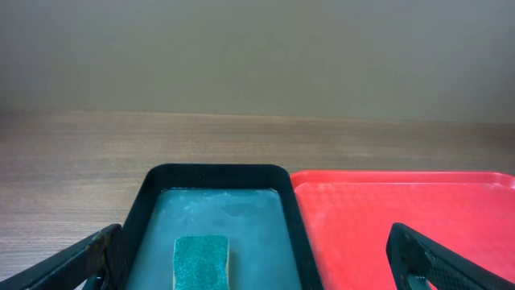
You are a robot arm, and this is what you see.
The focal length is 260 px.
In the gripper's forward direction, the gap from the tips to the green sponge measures 108 millimetres.
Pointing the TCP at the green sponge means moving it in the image down.
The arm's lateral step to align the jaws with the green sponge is 53 millimetres left.
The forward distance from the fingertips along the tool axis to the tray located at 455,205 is 231 millimetres.
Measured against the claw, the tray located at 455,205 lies right.
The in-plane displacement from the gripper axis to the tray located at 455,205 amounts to 288 millimetres right and 172 millimetres down.
